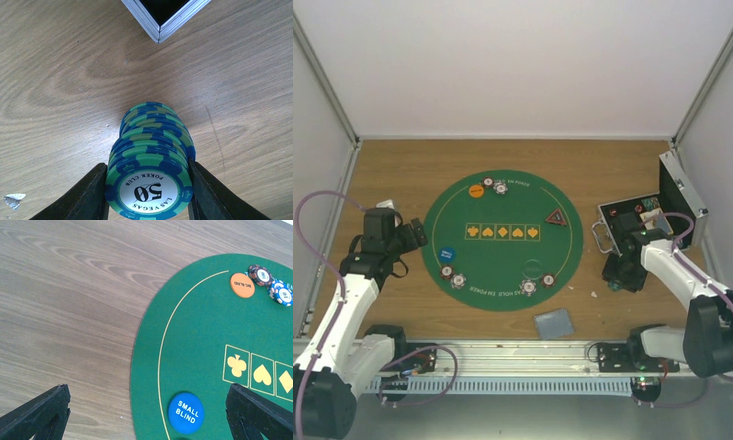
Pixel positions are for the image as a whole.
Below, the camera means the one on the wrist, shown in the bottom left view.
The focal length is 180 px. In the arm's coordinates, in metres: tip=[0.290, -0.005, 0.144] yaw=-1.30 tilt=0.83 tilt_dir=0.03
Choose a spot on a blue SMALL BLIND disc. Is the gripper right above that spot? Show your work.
Blue SMALL BLIND disc: pixel (186, 413)
Spot straight below the gripper: (119, 397)
Offset right in the picture: about 0.084 m
Offset up in the picture: about -0.020 m
Picture right, in the arm's axes = (cos(yaw), sin(yaw)) = (cos(-1.30), sin(-1.30)) = (0.267, -0.964)
Picture up, in the arm's axes = (-sin(yaw), cos(yaw)) = (0.964, 0.267)
Move = offset right * picture right + offset up * picture up = 0.084 * (0.267, -0.964) + (-0.020) * (0.964, 0.267) = (0.003, -0.086) m
New position = tip + move = (0.290, -0.005) + (0.003, -0.086) = (0.293, -0.091) m
Length of the move = sqrt(0.003^2 + (-0.086)^2) = 0.086 m
Lined up (within 0.02 m)? 0.086 >= 0.02, so no
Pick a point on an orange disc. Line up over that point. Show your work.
Orange disc: pixel (242, 285)
Spot straight below the gripper: (119, 397)
Offset right in the picture: about 0.211 m
Offset up in the picture: about 0.185 m
Picture right, in the arm's axes = (cos(yaw), sin(yaw)) = (cos(-1.30), sin(-1.30)) = (0.267, -0.964)
Picture up, in the arm's axes = (-sin(yaw), cos(yaw)) = (0.964, 0.267)
Move = offset right * picture right + offset up * picture up = 0.211 * (0.267, -0.964) + 0.185 * (0.964, 0.267) = (0.235, -0.154) m
New position = tip + move = (0.290, -0.005) + (0.235, -0.154) = (0.525, -0.159) m
Length of the move = sqrt(0.235^2 + (-0.154)^2) = 0.281 m
Already lined up (within 0.02 m)? 0.281 >= 0.02, so no
